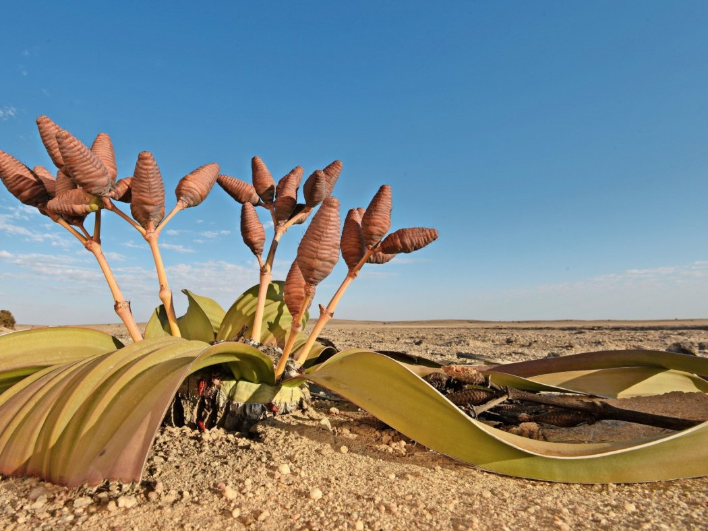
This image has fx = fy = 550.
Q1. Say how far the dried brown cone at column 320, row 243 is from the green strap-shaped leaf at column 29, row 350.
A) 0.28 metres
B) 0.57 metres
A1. A

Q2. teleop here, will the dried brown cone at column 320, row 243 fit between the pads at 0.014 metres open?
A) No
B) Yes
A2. A

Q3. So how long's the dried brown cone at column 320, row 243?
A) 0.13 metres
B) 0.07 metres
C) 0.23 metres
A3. B

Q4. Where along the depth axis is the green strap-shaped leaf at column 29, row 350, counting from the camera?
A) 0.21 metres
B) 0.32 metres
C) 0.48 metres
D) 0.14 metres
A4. C

